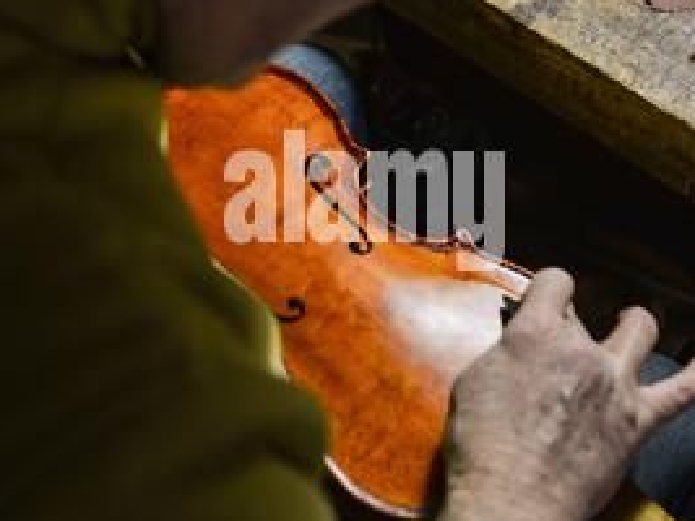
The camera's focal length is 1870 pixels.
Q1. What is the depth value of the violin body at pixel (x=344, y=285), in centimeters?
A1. 118.5

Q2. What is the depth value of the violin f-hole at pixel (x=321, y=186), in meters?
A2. 1.246

